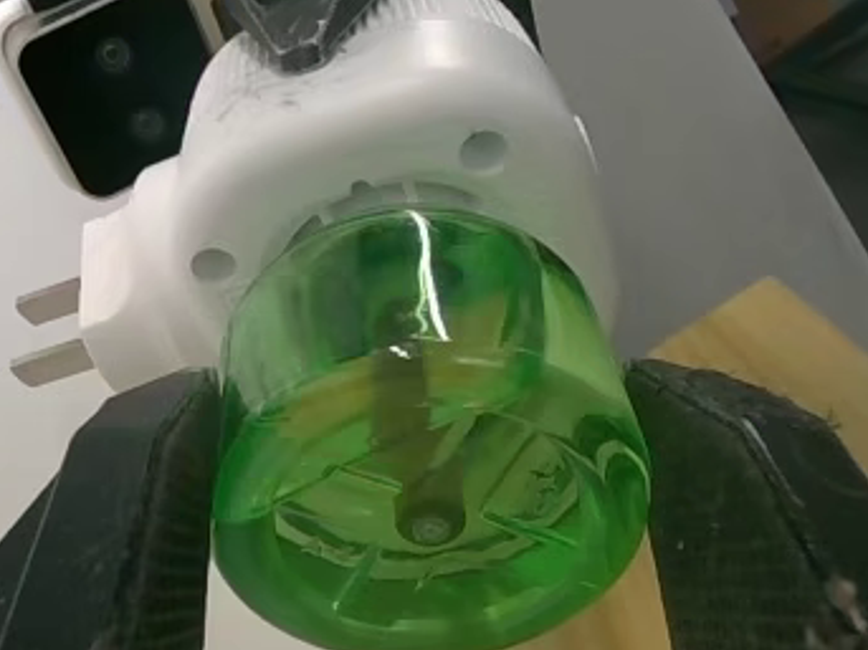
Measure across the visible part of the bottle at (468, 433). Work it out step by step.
Real span ≈ 3.8 cm
Edges: (223, 433), (641, 433)
Span in pixels = 641 − 223 = 418 px
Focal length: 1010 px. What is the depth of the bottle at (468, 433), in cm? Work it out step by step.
Depth = focal length × real span ÷ span in pixels = 1010 × 3.8 ÷ 418 = 9.2 cm
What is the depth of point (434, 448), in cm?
8.9
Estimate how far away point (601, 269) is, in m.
0.118
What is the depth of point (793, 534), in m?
0.067
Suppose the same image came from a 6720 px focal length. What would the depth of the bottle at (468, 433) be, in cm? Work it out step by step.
Depth = focal length × real span ÷ span in pixels = 6720 × 3.8 ÷ 418 = 61.1 cm
